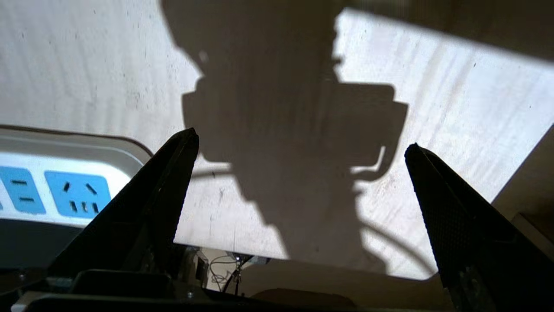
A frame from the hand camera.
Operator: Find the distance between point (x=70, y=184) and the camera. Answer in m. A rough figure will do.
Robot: 0.16
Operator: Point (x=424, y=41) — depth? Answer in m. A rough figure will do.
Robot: 0.15
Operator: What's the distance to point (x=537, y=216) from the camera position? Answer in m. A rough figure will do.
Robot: 1.16
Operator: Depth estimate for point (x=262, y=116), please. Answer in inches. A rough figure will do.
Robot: 7
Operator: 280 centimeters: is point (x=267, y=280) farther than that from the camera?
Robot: no
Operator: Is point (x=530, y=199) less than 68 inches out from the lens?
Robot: yes
